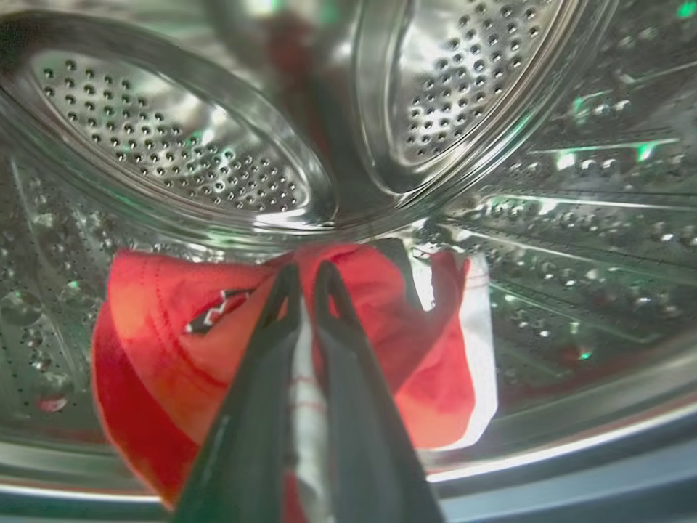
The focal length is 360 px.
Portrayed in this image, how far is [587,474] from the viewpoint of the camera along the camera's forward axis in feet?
0.54

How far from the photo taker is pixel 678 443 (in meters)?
0.15

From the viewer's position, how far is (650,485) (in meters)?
0.15

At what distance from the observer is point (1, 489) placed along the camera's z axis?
11.8cm

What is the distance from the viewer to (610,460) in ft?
0.53

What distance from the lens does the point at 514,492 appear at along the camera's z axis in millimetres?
175

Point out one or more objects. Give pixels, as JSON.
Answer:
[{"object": "red garment", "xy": [167, 327]}]

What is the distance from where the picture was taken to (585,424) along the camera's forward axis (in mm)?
174

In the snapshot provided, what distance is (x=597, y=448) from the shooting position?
0.17 metres
